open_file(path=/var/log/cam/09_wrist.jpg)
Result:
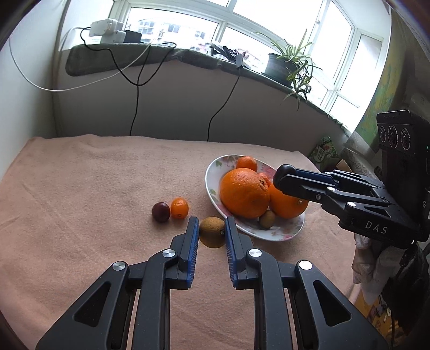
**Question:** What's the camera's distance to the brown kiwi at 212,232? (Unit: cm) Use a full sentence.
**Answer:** The range from the camera to the brown kiwi at 212,232 is 11.6 centimetres.

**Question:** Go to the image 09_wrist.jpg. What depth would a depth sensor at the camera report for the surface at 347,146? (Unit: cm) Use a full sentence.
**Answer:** The distance from the camera to the surface at 347,146 is 91.5 centimetres.

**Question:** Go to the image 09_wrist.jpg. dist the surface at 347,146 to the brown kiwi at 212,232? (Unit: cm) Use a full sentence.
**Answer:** Going straight from the surface at 347,146 to the brown kiwi at 212,232 covers 131.9 centimetres.

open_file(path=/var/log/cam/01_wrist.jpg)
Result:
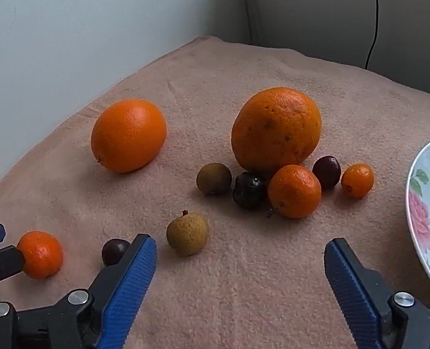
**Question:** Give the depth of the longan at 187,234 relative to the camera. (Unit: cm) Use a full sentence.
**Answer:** Seen from the camera, the longan at 187,234 lies at a depth of 18.2 centimetres.

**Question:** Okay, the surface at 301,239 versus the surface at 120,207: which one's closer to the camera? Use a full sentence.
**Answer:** Between the surface at 301,239 and the surface at 120,207, the one more in the foreground is the surface at 301,239.

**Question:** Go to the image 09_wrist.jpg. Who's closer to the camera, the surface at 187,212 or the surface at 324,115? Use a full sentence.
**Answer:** Of the surface at 187,212 and the surface at 324,115, the shallower in depth is the surface at 187,212.

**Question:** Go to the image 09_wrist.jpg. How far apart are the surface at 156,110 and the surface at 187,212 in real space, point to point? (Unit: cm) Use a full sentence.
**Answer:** distance from the surface at 156,110 to the surface at 187,212 is roughly 32.6 centimetres

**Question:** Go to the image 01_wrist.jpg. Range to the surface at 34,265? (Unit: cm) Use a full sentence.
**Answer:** Looking through the camera, the surface at 34,265 is about 17.9 centimetres away.

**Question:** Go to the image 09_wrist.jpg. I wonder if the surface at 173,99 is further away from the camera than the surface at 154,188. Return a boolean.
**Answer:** True

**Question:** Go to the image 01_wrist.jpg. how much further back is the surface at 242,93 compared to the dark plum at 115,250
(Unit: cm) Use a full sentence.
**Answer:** The front-to-back separation from the dark plum at 115,250 back to the surface at 242,93 is 13.1 centimetres.

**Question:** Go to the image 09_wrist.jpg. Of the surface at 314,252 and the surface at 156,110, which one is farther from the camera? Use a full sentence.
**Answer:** Of the surface at 156,110 and the surface at 314,252, the more distant from the viewpoint is the surface at 156,110.

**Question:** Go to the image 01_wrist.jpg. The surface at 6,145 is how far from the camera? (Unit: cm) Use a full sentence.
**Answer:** The estimated depth of the surface at 6,145 from the camera is 28.5 centimetres.

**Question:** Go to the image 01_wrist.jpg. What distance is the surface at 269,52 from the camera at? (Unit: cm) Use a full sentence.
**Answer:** The camera is separated from the surface at 269,52 by 37.6 centimetres.

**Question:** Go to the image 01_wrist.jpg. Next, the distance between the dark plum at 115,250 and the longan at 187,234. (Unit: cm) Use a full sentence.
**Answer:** The straight-line distance between the dark plum at 115,250 and the longan at 187,234 is 5.4 centimetres.

